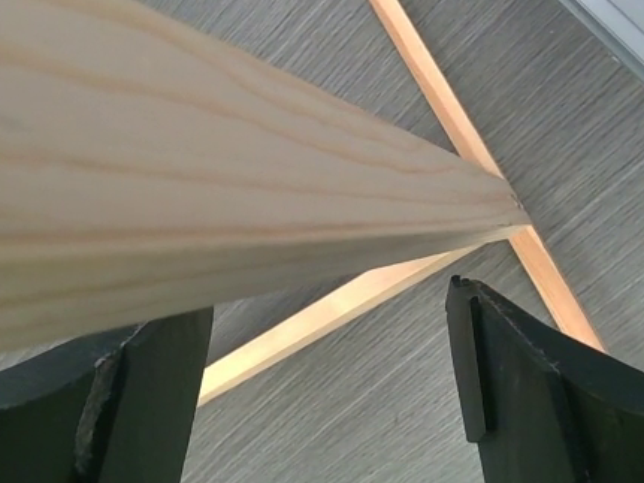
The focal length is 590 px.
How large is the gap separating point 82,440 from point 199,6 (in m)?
0.323

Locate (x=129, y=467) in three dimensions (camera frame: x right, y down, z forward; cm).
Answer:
(-3.1, 3.7, 9.7)

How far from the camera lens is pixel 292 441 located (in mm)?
334

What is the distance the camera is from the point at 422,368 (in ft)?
0.987

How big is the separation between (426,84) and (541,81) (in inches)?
2.15

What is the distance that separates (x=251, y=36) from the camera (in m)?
0.338

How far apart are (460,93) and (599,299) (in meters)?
0.118

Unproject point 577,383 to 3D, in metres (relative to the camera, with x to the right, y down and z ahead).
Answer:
(0.035, 0.019, 0.079)

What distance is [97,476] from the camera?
0.280ft

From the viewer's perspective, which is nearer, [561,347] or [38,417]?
[38,417]

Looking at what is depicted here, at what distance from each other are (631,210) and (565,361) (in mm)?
199

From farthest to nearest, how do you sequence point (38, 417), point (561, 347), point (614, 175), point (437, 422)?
point (437, 422) → point (614, 175) → point (561, 347) → point (38, 417)

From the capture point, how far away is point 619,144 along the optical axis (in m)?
0.258

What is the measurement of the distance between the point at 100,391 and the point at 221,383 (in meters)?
0.219

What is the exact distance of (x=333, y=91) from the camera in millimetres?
317

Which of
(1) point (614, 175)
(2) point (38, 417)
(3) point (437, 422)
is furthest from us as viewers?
(3) point (437, 422)

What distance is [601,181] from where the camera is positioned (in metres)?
0.262

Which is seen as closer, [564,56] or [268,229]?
[268,229]

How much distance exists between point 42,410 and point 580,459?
66 millimetres

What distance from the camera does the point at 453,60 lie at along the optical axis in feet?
0.947

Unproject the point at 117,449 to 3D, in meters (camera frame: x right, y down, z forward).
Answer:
(-0.032, 0.032, 0.092)

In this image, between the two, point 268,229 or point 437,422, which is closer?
point 268,229

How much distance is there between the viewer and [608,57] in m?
0.259
